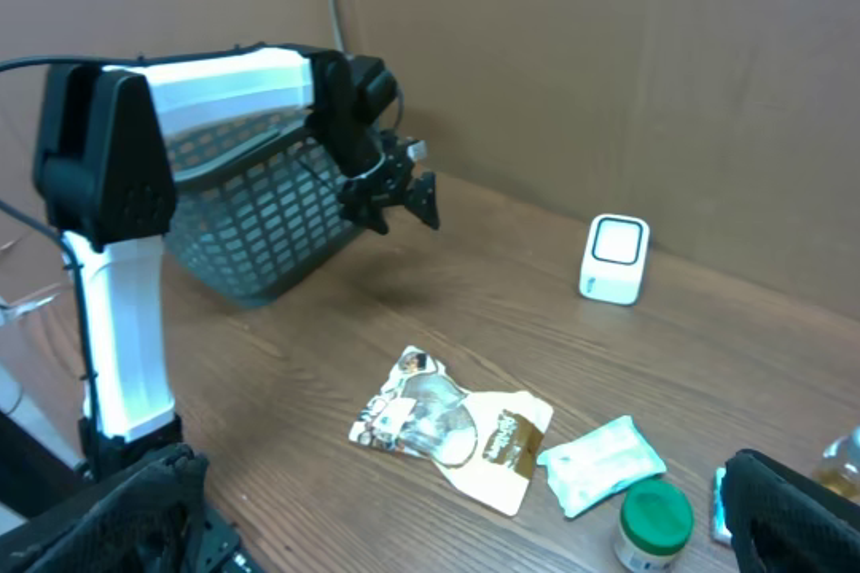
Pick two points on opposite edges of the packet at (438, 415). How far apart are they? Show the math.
Real size ≈ 21.7 cm
Edge pixels: (382, 388), (534, 461)
Size in pixels = √((534 − 382)² + (461 − 388)²) = 169 px
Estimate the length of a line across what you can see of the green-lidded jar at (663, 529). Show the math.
Real size ≈ 6.3 cm
Edge pixels: (619, 518), (688, 536)
Size in pixels = √((688 − 619)² + (536 − 518)²) = 71 px
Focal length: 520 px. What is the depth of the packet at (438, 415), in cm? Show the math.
Distance = focal length × real size / size in pixels = 520 × 21.7 / 169 = 66.8 cm
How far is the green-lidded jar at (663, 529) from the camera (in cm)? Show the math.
Distance = focal length × real size / size in pixels = 520 × 6.3 / 71 = 46.1 cm
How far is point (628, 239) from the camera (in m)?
0.81
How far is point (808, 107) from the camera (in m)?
0.65
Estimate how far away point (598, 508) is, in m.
0.58
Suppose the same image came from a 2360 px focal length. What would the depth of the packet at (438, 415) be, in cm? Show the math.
Distance = focal length × real size / size in pixels = 2360 × 21.7 / 169 = 303.0 cm
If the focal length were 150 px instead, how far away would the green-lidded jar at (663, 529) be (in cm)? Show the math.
Distance = focal length × real size / size in pixels = 150 × 6.3 / 71 = 13.3 cm
